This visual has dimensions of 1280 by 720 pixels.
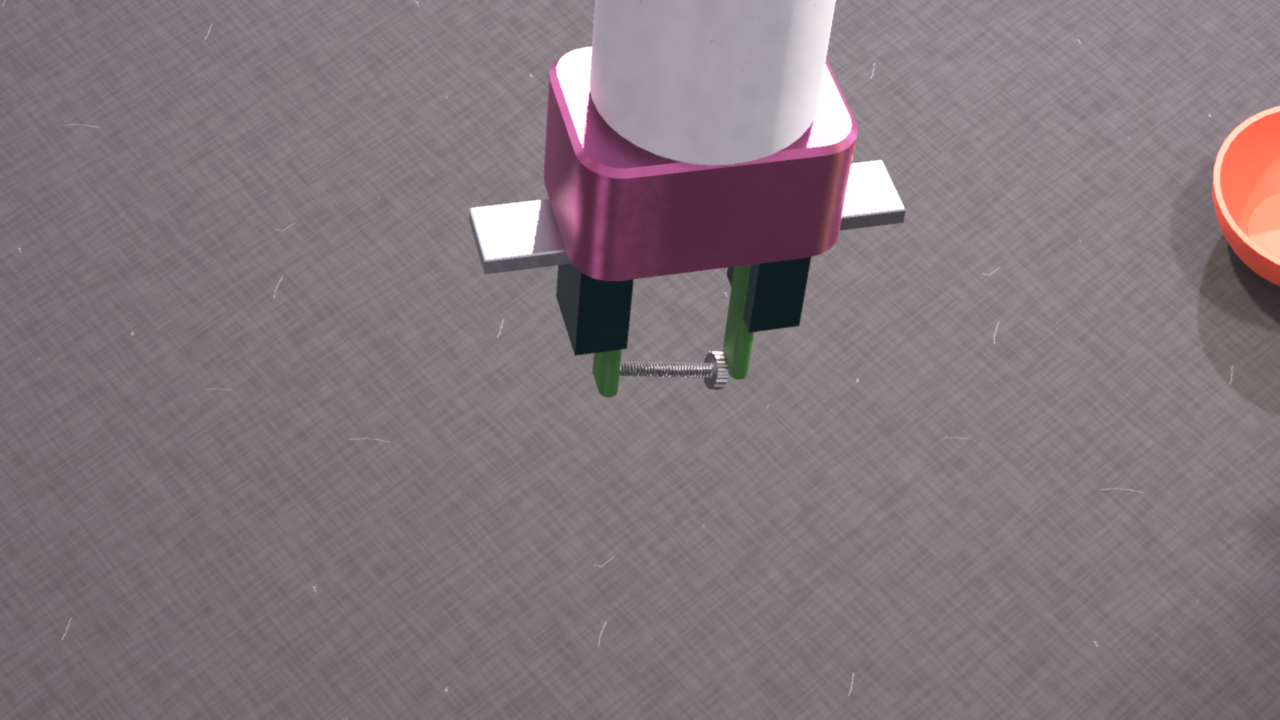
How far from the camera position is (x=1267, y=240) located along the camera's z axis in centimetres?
118.7

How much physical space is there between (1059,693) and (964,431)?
14.2 centimetres

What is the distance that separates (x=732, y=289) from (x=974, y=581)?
41.2 centimetres

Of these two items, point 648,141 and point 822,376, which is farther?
point 822,376

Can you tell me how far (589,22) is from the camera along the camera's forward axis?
127.4cm

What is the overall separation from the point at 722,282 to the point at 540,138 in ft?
0.432

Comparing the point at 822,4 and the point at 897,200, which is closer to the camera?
the point at 822,4

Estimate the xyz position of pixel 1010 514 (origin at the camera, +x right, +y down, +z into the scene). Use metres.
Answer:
(0.175, 0.073, 1.106)

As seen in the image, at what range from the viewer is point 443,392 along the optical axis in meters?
1.145

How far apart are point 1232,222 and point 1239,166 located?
0.057 metres

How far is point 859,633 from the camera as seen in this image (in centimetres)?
107.3

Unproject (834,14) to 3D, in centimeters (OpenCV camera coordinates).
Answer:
(10.6, -18.8, 127.6)

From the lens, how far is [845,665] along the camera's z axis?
3.492 ft

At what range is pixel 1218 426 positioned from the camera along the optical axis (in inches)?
44.57

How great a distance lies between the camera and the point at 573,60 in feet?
2.155

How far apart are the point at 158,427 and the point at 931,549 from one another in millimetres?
376

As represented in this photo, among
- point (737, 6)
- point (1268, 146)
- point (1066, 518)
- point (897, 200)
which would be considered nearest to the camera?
point (737, 6)

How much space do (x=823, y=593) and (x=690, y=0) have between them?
21.23 inches

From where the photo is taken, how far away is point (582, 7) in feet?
4.199

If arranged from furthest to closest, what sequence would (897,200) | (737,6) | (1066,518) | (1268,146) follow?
(1268,146), (1066,518), (897,200), (737,6)

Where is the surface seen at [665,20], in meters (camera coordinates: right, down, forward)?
(0.006, -0.086, 0.595)

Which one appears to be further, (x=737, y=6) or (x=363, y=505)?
(x=363, y=505)

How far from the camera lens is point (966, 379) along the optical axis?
114.8 centimetres
